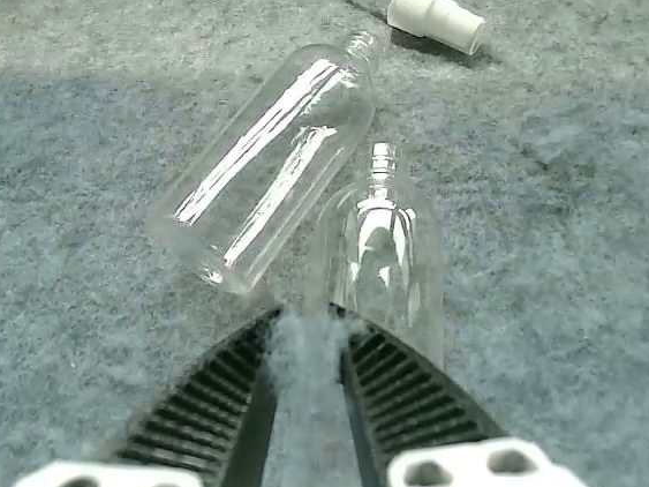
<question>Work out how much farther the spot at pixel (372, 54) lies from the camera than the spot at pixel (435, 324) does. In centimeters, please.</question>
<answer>5.5 cm.</answer>
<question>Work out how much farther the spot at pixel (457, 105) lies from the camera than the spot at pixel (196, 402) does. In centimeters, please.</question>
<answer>12.4 cm.</answer>
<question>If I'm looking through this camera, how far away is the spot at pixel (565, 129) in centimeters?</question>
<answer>21.4 cm.</answer>
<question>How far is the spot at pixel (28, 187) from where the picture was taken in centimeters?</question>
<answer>21.1 cm.</answer>
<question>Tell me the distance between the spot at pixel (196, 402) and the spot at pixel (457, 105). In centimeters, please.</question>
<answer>17.2 cm.</answer>
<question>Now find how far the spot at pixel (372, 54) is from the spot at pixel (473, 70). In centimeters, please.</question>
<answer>4.5 cm.</answer>
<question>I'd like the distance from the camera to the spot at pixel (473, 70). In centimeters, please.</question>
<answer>23.0 cm.</answer>
